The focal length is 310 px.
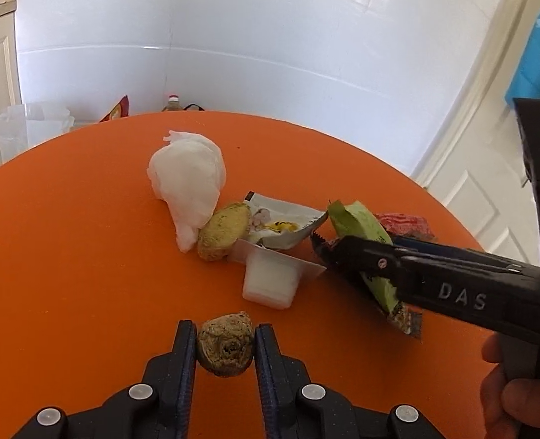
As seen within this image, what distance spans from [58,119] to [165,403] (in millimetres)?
961

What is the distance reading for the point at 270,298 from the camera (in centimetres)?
19.5

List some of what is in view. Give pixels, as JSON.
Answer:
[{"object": "white cup", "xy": [270, 287]}, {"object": "torn sachet", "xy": [282, 224]}, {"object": "white crumpled bag", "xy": [188, 175]}, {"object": "round orange table", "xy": [48, 279]}]

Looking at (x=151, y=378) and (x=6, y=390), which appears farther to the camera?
(x=6, y=390)

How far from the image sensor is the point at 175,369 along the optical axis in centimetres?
7.9

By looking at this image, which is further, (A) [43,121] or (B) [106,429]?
(A) [43,121]

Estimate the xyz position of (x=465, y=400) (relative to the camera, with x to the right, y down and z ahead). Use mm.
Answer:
(178, 149, 199)

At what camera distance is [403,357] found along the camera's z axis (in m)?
0.208

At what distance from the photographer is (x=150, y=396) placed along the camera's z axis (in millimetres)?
64

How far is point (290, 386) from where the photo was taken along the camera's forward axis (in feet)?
0.255

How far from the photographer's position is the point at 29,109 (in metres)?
0.684

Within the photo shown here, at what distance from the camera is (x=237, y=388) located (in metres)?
0.161

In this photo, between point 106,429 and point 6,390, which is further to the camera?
point 6,390

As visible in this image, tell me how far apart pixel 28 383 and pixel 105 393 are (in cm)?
4.6

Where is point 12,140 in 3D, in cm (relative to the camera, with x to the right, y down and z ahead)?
(-75.8, -25.7, 68.6)

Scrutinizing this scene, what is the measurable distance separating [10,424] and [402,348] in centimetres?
26.6

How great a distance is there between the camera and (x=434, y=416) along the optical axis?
181 mm

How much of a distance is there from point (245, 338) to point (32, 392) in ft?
0.414
